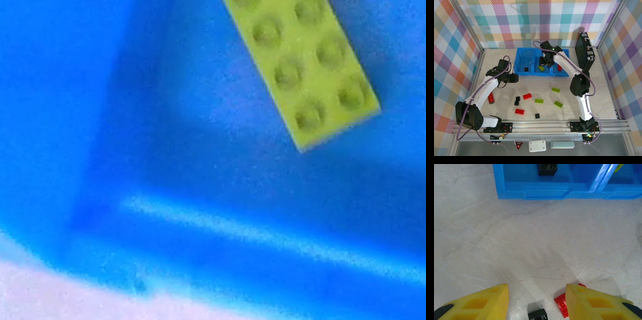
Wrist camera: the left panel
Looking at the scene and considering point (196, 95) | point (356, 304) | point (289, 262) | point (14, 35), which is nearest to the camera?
point (14, 35)

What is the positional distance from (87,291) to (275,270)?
0.096 m

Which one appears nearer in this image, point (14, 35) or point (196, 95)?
point (14, 35)

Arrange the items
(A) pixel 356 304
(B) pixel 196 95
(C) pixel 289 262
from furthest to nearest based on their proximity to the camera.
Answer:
(B) pixel 196 95
(C) pixel 289 262
(A) pixel 356 304

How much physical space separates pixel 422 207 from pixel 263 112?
0.225 ft

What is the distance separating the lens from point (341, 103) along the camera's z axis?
7.88 inches

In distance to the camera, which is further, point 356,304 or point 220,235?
point 220,235

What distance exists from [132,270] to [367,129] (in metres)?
0.098

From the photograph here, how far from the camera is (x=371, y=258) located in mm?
218

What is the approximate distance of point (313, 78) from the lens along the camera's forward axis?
203mm

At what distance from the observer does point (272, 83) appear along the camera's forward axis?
205 millimetres

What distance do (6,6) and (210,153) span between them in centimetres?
10.8

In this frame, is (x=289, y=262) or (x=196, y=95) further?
(x=196, y=95)

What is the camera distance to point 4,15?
0.144 m

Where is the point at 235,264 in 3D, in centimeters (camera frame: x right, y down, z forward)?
(0.8, 3.4, 19.6)

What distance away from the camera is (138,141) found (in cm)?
23.0

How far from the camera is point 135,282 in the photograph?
0.191 meters

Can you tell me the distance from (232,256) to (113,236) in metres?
0.040

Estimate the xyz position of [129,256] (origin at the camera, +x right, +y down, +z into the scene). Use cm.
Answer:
(-2.6, 3.0, 19.0)

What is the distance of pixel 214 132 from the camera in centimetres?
23.4

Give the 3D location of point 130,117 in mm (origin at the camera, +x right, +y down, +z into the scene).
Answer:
(-29, -15, 220)

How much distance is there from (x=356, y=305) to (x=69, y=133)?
10.1cm

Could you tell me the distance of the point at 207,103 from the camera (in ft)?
0.766
